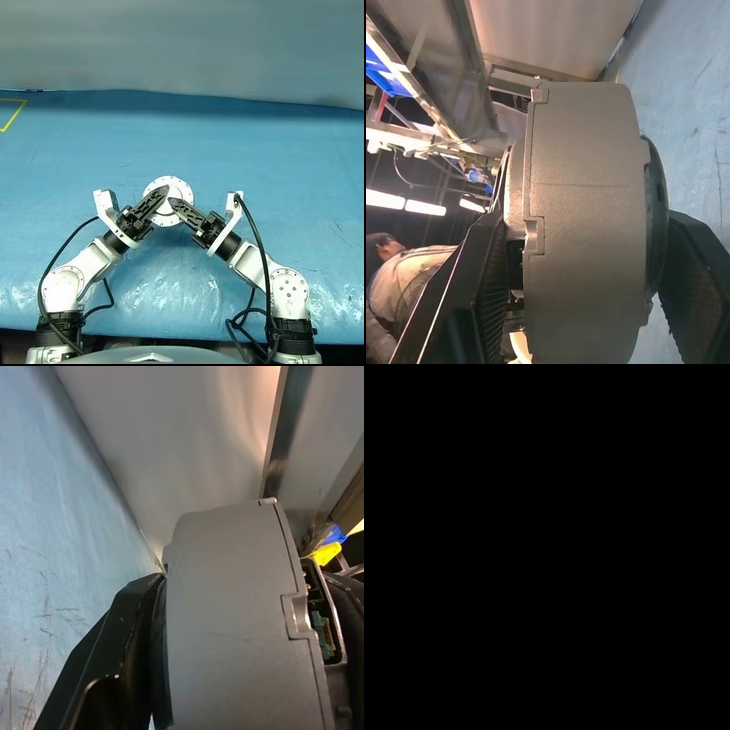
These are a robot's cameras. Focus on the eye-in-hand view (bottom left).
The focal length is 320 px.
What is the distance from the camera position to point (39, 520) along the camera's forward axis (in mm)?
280

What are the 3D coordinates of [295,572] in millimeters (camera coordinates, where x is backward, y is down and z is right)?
(-69, 6, 25)

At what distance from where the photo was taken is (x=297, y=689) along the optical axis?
5.9 cm

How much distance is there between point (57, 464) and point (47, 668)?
259 mm

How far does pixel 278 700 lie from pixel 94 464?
62.0cm

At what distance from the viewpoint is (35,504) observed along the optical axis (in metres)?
0.282

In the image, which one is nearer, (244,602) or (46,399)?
(244,602)

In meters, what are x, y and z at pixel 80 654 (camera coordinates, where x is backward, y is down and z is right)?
(-0.068, 0.022, -0.021)

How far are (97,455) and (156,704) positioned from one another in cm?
68.7

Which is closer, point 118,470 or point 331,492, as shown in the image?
point 331,492

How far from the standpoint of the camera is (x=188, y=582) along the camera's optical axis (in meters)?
0.074

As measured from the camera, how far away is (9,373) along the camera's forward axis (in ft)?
1.108

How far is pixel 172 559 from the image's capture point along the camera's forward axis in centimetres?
7.9

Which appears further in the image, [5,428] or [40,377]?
[40,377]

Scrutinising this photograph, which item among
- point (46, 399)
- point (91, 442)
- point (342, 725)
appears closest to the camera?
point (342, 725)

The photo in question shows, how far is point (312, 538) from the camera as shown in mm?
717

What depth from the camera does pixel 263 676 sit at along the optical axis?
0.199 feet

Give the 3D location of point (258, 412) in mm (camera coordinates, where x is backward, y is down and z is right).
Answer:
(-758, -323, 182)

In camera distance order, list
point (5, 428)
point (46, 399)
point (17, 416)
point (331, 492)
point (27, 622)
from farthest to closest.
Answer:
point (331, 492) → point (46, 399) → point (17, 416) → point (5, 428) → point (27, 622)

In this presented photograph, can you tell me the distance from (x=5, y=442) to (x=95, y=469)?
36.2cm

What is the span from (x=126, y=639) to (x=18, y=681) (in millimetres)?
141

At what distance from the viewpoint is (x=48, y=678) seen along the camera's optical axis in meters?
0.207

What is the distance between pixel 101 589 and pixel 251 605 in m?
0.344
